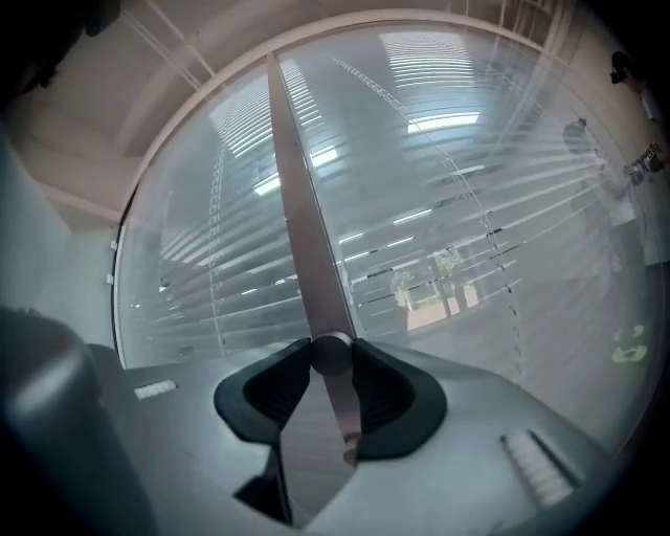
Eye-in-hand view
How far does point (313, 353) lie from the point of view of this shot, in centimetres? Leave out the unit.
9.9

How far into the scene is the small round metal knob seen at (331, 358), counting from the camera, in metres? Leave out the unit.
0.099

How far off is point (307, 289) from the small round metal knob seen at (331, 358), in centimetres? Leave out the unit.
5.2

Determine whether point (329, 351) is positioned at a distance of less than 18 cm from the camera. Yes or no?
Yes.

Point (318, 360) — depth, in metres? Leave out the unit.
0.099

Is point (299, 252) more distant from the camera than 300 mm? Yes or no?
No.

